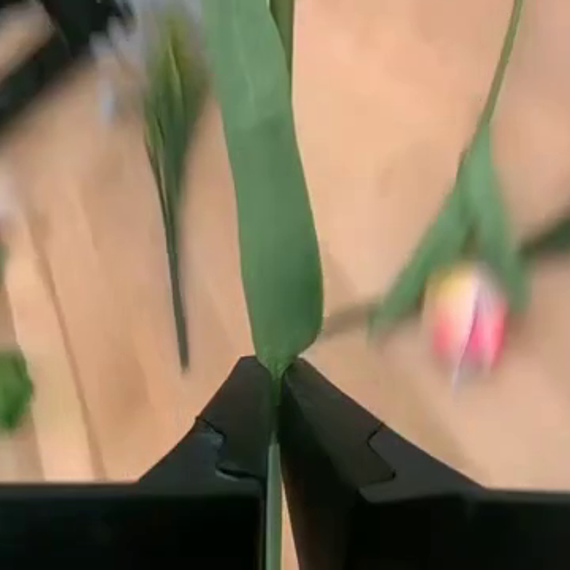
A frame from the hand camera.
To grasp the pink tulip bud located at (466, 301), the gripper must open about 34 mm.
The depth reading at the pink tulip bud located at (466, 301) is 221 mm.
